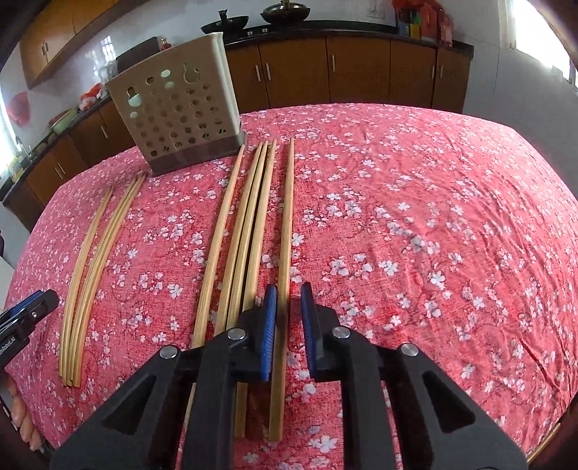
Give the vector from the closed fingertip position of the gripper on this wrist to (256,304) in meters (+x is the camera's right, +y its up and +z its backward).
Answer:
(-0.021, -0.005, 0.000)

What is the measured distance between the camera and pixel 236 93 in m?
1.091

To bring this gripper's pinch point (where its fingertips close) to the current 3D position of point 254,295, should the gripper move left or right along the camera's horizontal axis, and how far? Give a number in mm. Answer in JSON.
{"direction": "left", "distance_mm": 22}

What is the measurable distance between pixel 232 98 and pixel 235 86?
3.712 feet

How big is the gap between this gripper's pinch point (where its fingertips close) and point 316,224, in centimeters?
5.8

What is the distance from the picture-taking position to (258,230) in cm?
15.9

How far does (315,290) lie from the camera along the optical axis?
131 millimetres

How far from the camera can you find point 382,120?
27.1 centimetres

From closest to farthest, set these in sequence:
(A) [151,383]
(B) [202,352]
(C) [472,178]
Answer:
(A) [151,383] → (B) [202,352] → (C) [472,178]

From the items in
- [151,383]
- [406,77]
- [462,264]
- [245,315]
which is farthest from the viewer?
[406,77]

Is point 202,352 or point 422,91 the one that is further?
point 422,91

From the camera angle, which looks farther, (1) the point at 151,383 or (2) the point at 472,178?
(2) the point at 472,178

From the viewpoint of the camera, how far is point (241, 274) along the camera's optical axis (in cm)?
13.8

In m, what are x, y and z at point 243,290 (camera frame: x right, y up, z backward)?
(-0.028, -0.035, -0.136)

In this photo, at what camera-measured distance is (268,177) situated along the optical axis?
19.5 centimetres

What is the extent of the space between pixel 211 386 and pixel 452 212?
20.3 cm

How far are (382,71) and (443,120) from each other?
1152mm

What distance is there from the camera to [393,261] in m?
0.136

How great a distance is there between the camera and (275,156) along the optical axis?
0.228m

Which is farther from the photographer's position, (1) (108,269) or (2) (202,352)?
(1) (108,269)

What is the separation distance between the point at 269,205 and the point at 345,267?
8.1 centimetres

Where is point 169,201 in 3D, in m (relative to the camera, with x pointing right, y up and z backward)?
(-0.122, 0.034, -0.203)

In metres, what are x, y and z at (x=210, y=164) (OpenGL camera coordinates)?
(-0.090, 0.082, -0.239)

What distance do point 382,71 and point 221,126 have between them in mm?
1377

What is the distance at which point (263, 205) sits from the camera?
174mm

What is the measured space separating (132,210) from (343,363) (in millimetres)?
251

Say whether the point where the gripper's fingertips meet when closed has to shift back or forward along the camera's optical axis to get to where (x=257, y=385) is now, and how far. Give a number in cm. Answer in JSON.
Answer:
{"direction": "back", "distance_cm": 3.0}
